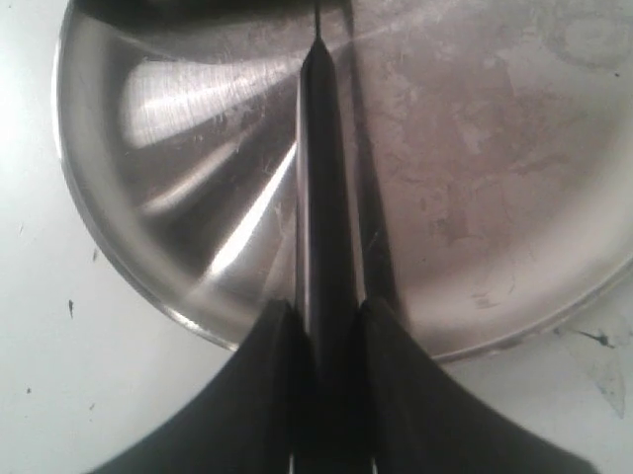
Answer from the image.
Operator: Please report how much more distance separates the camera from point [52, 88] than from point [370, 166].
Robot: 4.4 centimetres.
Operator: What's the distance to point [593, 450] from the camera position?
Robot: 15.5 centimetres.
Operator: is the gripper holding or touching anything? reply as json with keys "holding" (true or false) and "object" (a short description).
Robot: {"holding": true, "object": "long dark item that narrows to a thin tip"}
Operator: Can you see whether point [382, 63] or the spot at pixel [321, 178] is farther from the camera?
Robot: Point [382, 63].
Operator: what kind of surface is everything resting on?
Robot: it's a pale, whitish surface with some dark specks and marks on it.
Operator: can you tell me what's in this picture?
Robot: a dark gripper at the bottom holds a long, dark item with a thin tip over a round, shiny metal dish on a pale, speckled surface.
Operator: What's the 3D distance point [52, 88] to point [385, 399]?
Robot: 22.9 centimetres.
